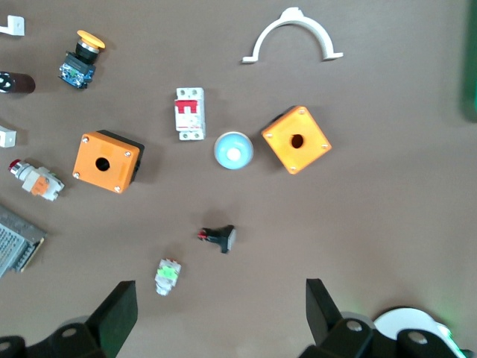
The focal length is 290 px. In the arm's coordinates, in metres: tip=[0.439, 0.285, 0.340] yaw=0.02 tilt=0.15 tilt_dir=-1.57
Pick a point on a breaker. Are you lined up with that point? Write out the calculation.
Breaker: at (189, 102)
Going straight down, the gripper lands at: (232, 165)
Error right in the image: about -0.057 m
Error up in the image: about 0.099 m
Image right, in the arm's axes = (cos(yaw), sin(yaw)) = (cos(0.02), sin(0.02)) = (1.000, 0.020)
Image up, in the arm's axes = (-sin(yaw), cos(yaw)) = (-0.020, 1.000)
Move = error right * image right + error up * image up = -0.057 * (1.000, 0.020) + 0.099 * (-0.020, 1.000) = (-0.059, 0.098) m
Goal = tip + move = (0.439, 0.285) + (-0.059, 0.098) = (0.380, 0.383) m
Length of the move = sqrt((-0.059)^2 + 0.098^2) = 0.114 m
Lined up (within 0.02 m)? 0.114 >= 0.02, so no
